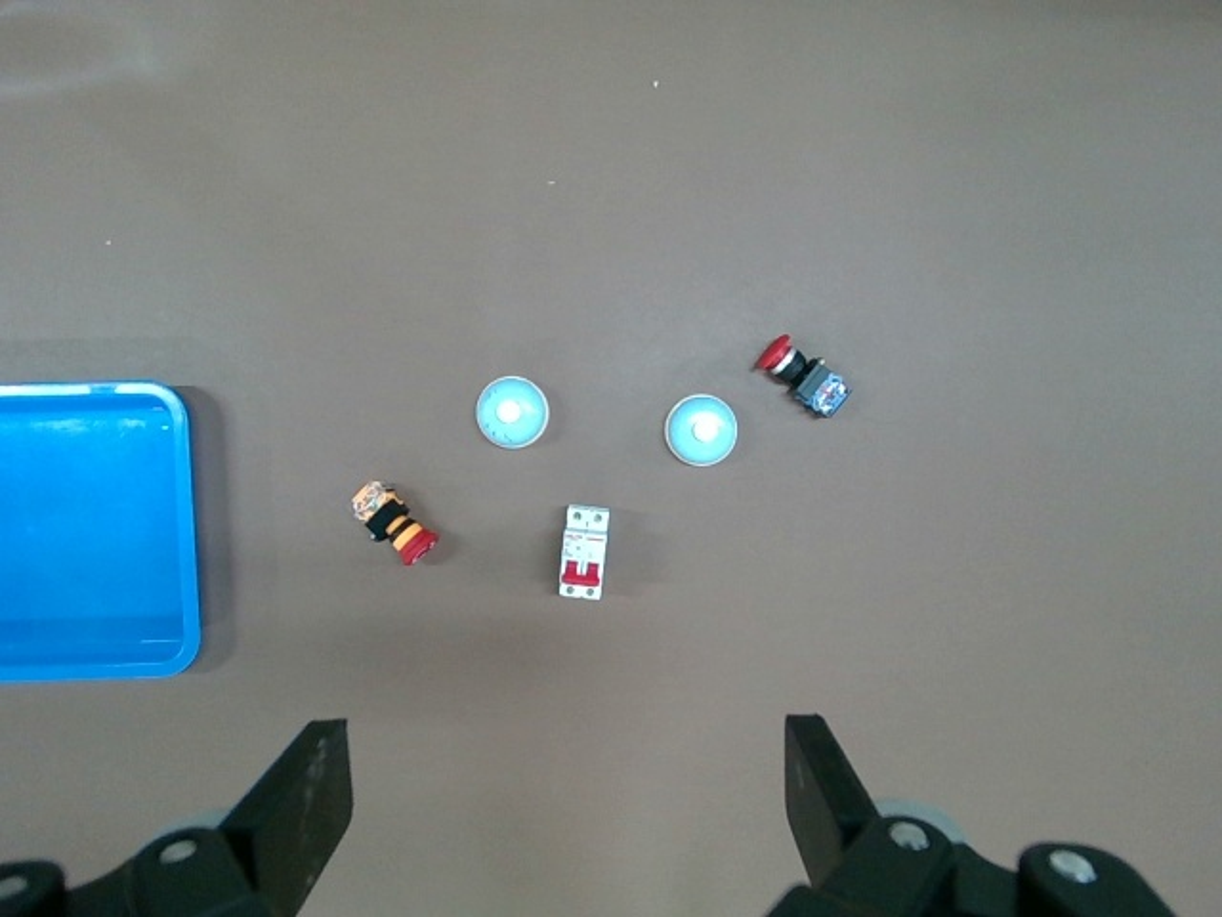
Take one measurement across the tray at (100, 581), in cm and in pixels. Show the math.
Real size ≈ 26.0 cm
Edge pixels: (100, 383), (100, 677)
Size in pixels = 677 - 383 = 294 px
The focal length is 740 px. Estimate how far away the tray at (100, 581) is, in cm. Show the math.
Distance from the camera = focal length · real size / size in pixels = 740 · 26.0 / 294 = 65.4 cm
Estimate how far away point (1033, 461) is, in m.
0.666
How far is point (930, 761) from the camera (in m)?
0.682
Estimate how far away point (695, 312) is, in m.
0.662
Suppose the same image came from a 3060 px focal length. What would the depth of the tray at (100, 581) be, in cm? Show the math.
Distance from the camera = focal length · real size / size in pixels = 3060 · 26.0 / 294 = 270.6 cm
